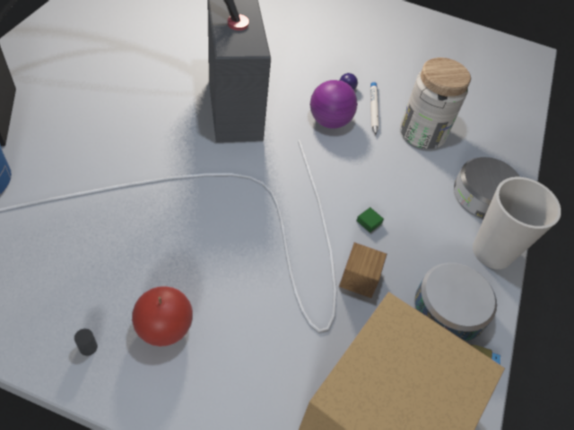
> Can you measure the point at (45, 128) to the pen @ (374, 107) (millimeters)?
452 mm
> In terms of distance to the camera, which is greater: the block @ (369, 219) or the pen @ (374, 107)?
The pen
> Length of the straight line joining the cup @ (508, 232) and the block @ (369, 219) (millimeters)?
162 mm
